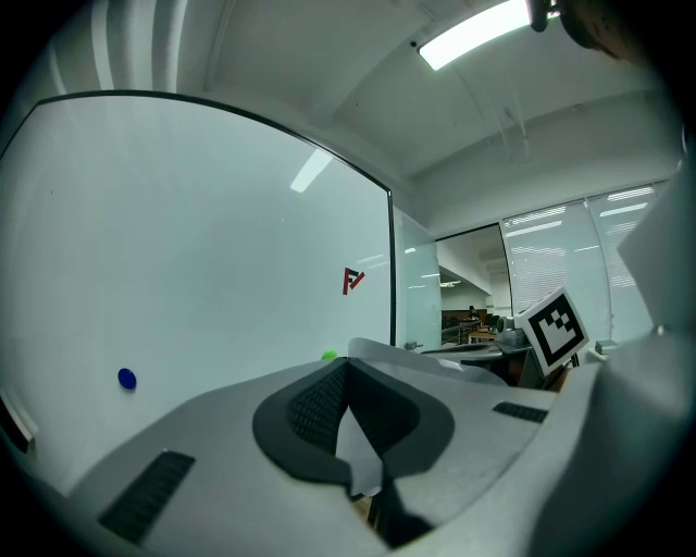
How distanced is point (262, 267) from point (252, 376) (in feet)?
0.565

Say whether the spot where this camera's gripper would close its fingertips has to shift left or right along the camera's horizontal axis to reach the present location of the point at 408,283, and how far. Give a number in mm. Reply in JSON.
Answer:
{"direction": "right", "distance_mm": 625}

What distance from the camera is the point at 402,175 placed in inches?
93.13

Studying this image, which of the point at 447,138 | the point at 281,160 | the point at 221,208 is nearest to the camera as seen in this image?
the point at 221,208

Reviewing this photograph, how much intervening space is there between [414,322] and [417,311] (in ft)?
0.418

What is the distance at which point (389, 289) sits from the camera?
16.99 inches

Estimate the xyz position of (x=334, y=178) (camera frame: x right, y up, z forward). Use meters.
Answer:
(-0.034, 0.239, 0.359)

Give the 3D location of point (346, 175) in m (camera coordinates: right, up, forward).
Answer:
(-0.005, 0.267, 0.386)

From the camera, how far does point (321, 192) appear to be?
1.086 ft

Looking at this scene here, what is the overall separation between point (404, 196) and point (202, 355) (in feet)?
8.918

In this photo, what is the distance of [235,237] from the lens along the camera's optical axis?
0.219 m

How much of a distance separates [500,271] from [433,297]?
3.272 ft

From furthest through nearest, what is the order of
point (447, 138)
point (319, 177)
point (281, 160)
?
point (447, 138) > point (319, 177) > point (281, 160)

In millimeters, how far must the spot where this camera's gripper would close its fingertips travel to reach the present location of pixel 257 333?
188

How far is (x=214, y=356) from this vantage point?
0.180 m

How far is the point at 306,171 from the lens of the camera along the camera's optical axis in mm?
312

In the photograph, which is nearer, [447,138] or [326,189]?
[326,189]

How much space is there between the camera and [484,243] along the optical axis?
1.861m

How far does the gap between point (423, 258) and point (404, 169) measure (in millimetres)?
1630

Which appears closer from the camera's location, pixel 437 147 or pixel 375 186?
pixel 375 186

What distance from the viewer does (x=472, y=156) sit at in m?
1.723

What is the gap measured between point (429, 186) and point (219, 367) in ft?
10.009

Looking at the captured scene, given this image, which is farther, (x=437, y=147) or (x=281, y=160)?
(x=437, y=147)

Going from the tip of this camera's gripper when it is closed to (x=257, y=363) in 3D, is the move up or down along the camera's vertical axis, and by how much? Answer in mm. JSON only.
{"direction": "down", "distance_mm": 78}

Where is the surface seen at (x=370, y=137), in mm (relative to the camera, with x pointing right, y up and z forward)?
(300, 1934, 1836)

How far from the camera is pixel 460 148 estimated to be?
69.92 inches

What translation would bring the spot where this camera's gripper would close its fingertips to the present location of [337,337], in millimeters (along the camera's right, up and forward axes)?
(-29, -64, 202)
